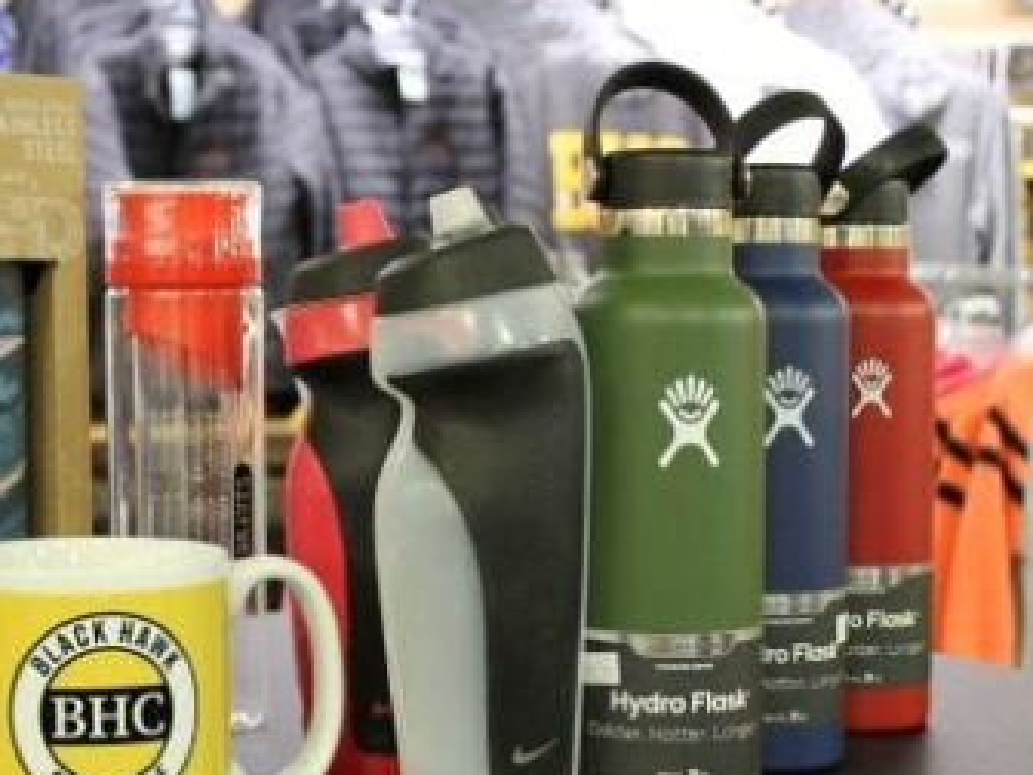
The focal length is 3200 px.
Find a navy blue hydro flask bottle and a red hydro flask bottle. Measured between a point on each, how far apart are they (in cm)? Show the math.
Navy blue hydro flask bottle: pixel (800, 432), depth ≈ 128.2 cm
Red hydro flask bottle: pixel (886, 435), depth ≈ 135.7 cm
Offset in the image plane ≈ 5.0 cm
Depth offset = 135.7 - 128.2 = 7.5 cm
Total distance = √(offset in the image plane² + depth offset²) = √(5.0² + 7.5²) = 9.0 cm
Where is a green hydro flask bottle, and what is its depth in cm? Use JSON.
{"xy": [671, 487], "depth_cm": 119.1}
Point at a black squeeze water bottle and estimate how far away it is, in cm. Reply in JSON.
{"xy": [484, 533], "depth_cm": 116.9}
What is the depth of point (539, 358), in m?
1.162
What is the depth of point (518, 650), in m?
1.169
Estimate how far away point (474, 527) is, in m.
1.170
